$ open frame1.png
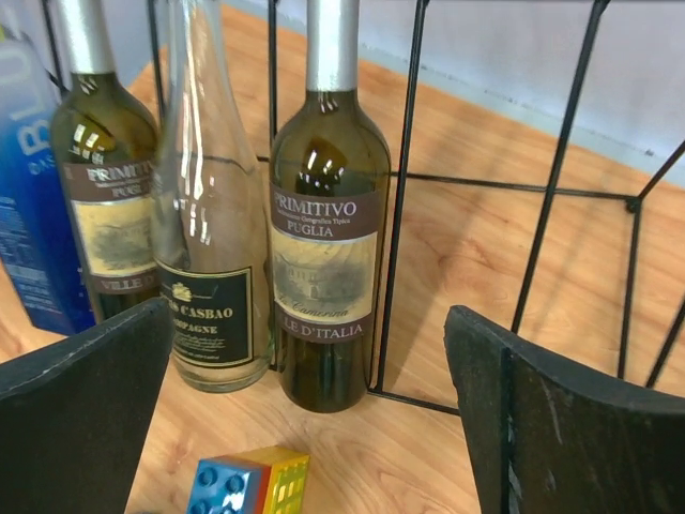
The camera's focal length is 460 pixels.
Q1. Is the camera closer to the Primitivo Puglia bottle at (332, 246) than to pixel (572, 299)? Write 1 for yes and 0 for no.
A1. 1

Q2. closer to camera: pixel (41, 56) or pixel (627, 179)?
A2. Pixel (41, 56).

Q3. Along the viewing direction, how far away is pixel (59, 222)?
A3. 34.7 cm.

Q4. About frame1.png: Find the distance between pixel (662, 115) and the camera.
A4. 37.7 cm.

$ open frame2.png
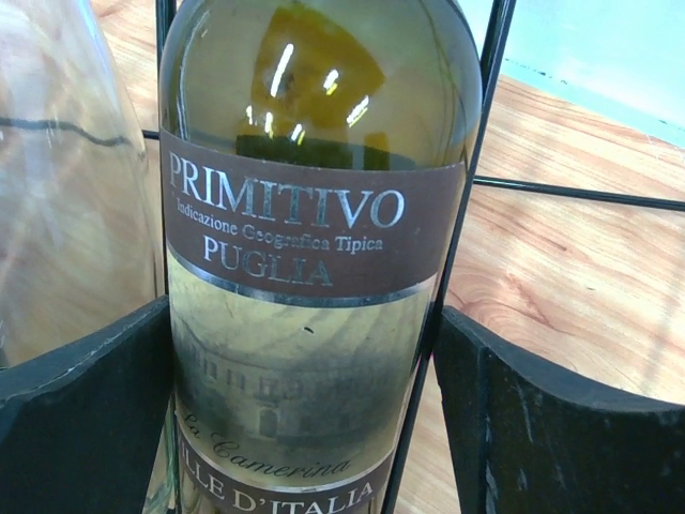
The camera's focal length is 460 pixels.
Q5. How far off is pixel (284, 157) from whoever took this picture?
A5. 7.9 cm.

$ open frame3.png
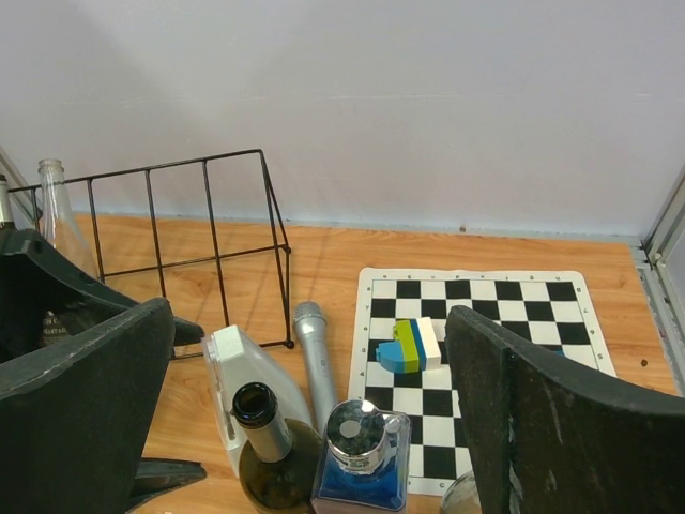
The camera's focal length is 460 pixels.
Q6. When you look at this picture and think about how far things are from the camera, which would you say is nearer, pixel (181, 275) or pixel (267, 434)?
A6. Pixel (267, 434).

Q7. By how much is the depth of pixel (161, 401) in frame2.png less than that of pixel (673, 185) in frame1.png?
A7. 26.5 cm.

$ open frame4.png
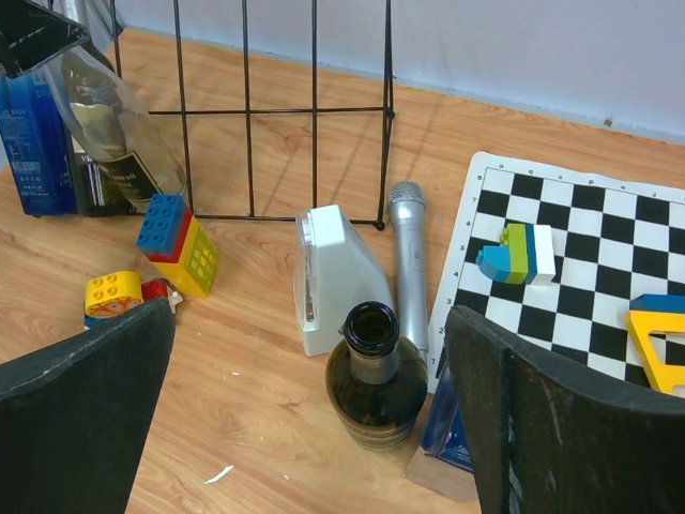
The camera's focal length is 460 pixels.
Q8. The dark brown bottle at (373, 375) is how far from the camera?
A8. 27.1 cm.

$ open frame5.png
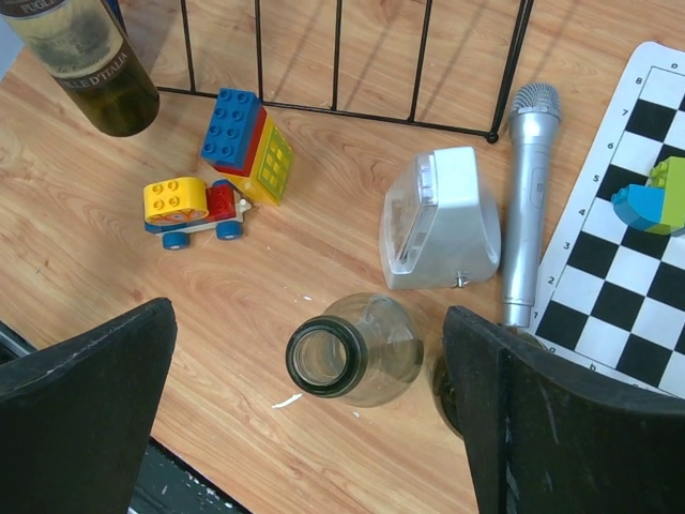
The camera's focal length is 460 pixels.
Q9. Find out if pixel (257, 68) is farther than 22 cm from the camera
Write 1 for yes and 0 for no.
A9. 1

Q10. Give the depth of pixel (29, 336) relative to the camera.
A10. 52.2 cm.

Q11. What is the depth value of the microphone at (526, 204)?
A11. 43.1 cm.

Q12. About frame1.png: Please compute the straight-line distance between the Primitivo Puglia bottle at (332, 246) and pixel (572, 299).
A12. 22.3 cm.

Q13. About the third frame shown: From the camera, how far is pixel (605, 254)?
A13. 73.3 cm.

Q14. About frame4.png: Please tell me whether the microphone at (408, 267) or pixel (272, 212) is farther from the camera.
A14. Pixel (272, 212).

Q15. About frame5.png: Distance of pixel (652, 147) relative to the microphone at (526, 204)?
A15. 14.6 cm.

